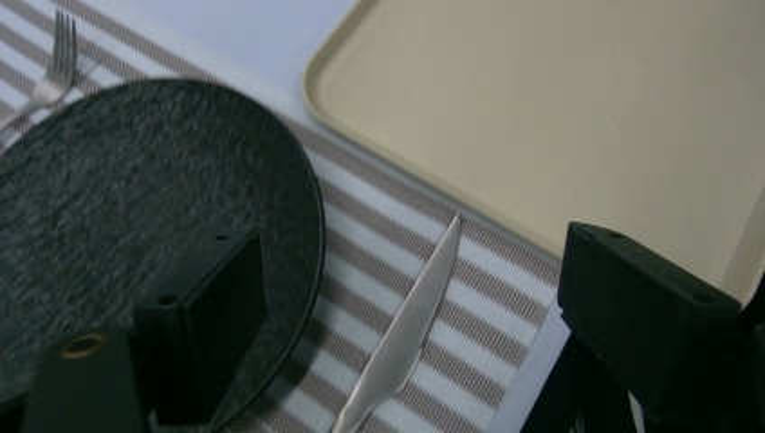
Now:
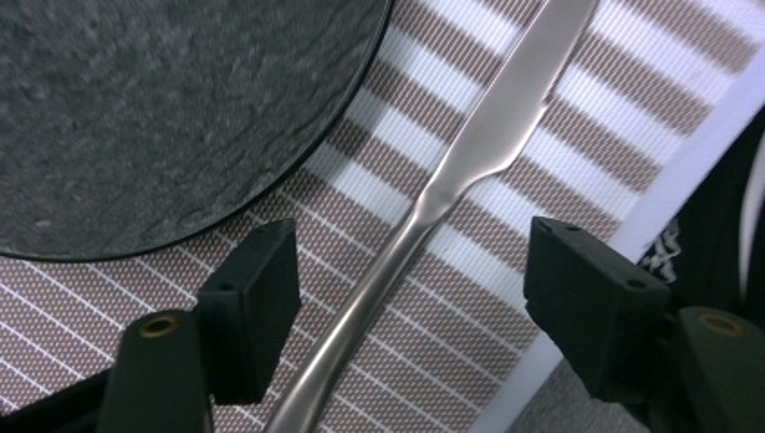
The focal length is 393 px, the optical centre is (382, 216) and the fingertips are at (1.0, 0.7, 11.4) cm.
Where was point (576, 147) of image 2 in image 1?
[446, 376]
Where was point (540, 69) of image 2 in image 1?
[416, 324]
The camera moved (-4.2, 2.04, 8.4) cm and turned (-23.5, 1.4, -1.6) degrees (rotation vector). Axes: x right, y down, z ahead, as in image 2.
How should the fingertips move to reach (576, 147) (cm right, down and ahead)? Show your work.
In image 1: (446, 376)
Lens distortion: small
With the camera's turn undone = (446, 376) rotated by (23.5, -1.4, 1.6) degrees = (430, 208)
Parallax in x = 430 - 576 = -146 px
Pixels from centre = 430 - 382 = 48 px
Depth = (focal length * move right - pixels from centre * move ahead) / parallax = (393 * (-4.2) - 48 * 8.4) / (-146) = (-1650.6 - 403.2) / (-146) = -2053.8 / (-146) = 14.1 cm
Right of the camera = (x - centre x) * depth / focal length = (576 - 382) * 14.1 / 393 = 7.0 cm
Down from the camera = (y - centre y) * depth / focal length = (147 - 216) * 14.1 / 393 = -2.5 cm
Offset = (right, down, depth) - fingertips = (7.0, -2.5, 14.1) - (1.0, 0.7, 11.4) = (6.0, -3.2, 2.7) cm
Is that point where the fingertips would close? no
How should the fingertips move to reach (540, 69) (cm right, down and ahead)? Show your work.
In image 1: (416, 324)
Lens distortion: small
With the camera's turn undone = (416, 324) rotated by (23.5, -1.4, 1.6) degrees = (405, 161)
Parallax in x = 405 - 540 = -135 px
Pixels from centre = 405 - 382 = 23 px
Depth = (focal length * move right - pixels from centre * move ahead) / parallax = (393 * (-4.2) - 23 * 8.4) / (-135) = (-1650.6 - 193.2) / (-135) = -1843.8 / (-135) = 13.7 cm
Right of the camera = (x - centre x) * depth / focal length = (540 - 382) * 13.7 / 393 = 5.5 cm
Down from the camera = (y - centre y) * depth / focal length = (69 - 216) * 13.7 / 393 = -5.1 cm
Offset = (right, down, depth) - fingertips = (5.5, -5.1, 13.7) - (1.0, 0.7, 11.4) = (4.5, -5.8, 2.3) cm
Is that point where the fingertips would close? no
